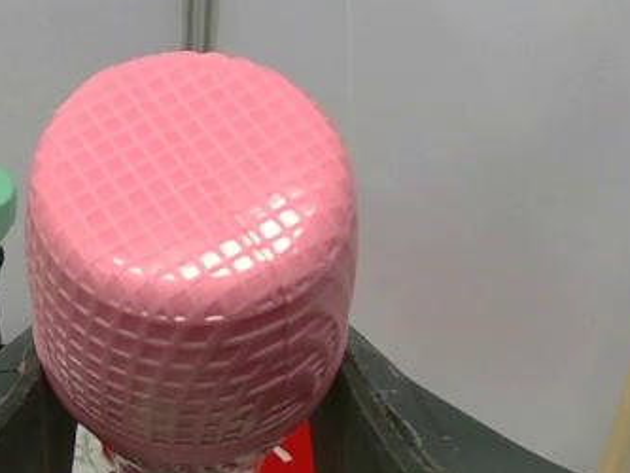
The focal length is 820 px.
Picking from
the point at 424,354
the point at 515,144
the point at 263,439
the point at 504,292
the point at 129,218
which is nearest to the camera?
the point at 129,218

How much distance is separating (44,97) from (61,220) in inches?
31.52

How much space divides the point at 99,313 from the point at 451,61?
28.23 inches

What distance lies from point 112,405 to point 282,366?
0.023m

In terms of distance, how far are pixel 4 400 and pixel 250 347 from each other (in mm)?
31

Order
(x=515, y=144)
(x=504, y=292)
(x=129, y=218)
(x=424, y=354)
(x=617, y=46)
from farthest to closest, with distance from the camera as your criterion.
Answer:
1. (x=424, y=354)
2. (x=504, y=292)
3. (x=515, y=144)
4. (x=617, y=46)
5. (x=129, y=218)

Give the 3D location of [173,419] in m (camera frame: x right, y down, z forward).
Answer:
(-0.018, 0.023, 0.103)

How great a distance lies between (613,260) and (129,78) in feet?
2.250

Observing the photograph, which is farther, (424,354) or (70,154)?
(424,354)

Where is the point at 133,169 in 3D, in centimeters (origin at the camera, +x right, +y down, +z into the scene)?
(-2.1, -0.8, 9.3)

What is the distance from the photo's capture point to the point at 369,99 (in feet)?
2.764

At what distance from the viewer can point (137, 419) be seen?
104mm

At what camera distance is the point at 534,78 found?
28.71 inches

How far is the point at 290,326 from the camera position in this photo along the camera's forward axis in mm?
98

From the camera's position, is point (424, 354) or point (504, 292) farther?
point (424, 354)

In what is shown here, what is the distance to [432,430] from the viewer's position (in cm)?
9.3

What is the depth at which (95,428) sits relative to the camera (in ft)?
0.360

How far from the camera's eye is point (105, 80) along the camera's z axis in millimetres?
101

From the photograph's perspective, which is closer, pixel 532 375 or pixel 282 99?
pixel 282 99

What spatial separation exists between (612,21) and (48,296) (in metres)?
0.657

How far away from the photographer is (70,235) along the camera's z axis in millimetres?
90

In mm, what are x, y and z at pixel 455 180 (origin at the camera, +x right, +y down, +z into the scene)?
(129, -53, 807)

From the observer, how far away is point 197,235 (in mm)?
90
